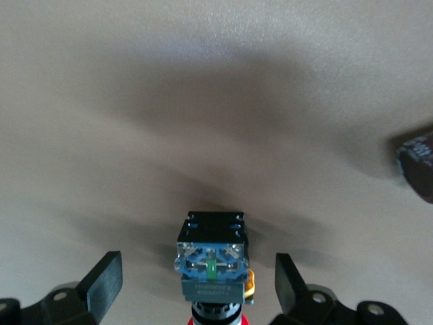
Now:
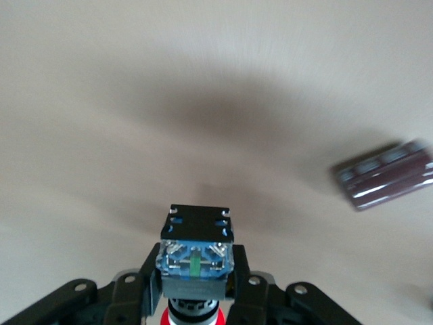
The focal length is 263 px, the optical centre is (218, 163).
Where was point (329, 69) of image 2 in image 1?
out of view
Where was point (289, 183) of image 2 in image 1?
[326, 162]
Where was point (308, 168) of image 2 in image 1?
[354, 141]
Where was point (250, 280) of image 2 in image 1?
on the gripper
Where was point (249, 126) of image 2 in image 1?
[270, 79]
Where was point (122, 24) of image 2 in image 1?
out of view
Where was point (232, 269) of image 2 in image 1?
on the gripper
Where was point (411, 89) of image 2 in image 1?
out of view
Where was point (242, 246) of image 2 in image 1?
on the gripper
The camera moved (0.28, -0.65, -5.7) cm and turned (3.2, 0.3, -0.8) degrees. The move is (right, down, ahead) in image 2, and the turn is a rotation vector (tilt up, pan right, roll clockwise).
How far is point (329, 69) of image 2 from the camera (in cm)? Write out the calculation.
In image 1: out of view, so can't triangulate
Estimated depth: about 16.5 cm
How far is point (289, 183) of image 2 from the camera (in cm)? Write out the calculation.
In image 1: (326, 162)
Lens distortion: small
Corrected for the turn = (326, 162) rotated by (-3.2, -0.3, 0.8) degrees = (324, 178)
Parallax in x = 324 - 289 = 35 px
Pixels from centre = 324 - 218 = 106 px
Depth = (focal length * move right - pixels from centre * move ahead) / parallax = (263 * 0.28 - 106 * (-5.7)) / 35 = (73.64 - (-604.2)) / 35 = 677.84 / 35 = 19.4 cm
